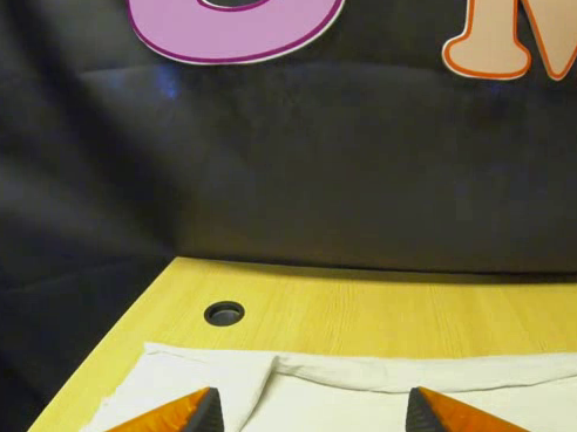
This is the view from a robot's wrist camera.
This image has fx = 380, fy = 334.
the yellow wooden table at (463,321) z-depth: 42cm.
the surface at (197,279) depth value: 54cm.
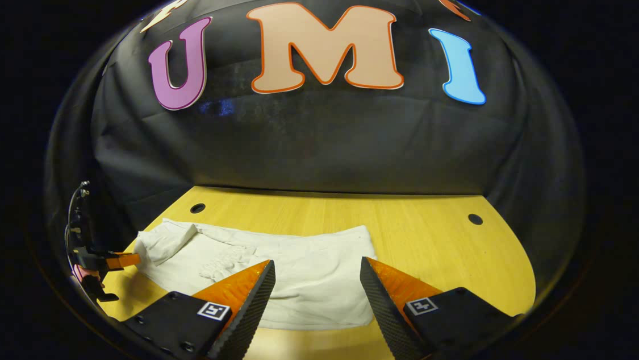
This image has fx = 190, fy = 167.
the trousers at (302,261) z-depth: 31cm.
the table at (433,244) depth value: 33cm.
